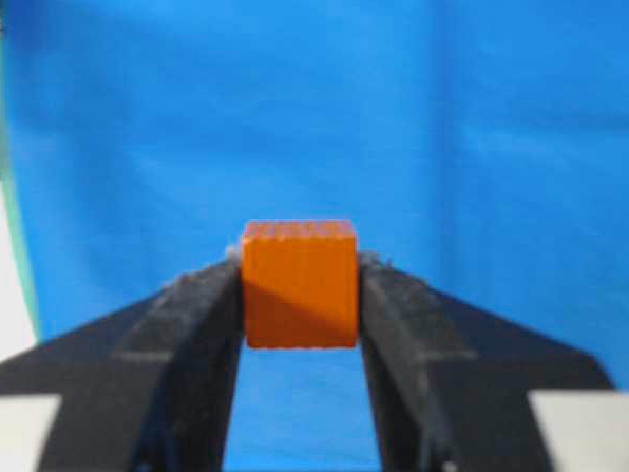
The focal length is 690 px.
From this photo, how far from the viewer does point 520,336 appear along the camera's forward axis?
0.10 metres

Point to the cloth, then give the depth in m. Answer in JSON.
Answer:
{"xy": [478, 110], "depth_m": 0.351}

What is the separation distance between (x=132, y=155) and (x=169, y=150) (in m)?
0.02

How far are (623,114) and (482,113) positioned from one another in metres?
0.07

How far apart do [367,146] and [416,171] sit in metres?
0.03

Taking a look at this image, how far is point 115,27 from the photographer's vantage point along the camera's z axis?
1.207ft

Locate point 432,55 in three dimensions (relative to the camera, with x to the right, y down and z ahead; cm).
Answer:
(6.0, -9.1, 35.0)

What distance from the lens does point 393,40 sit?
0.35 metres

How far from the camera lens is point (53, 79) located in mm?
364

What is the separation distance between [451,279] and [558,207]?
0.07 meters

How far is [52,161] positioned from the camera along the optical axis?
37.4 cm

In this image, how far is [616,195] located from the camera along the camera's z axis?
34.9 centimetres

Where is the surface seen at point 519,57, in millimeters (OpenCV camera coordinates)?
(102, -89, 344)

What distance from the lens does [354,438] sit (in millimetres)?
391

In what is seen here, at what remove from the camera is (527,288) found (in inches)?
14.35

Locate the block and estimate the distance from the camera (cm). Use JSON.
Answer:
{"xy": [298, 283], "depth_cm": 14.4}
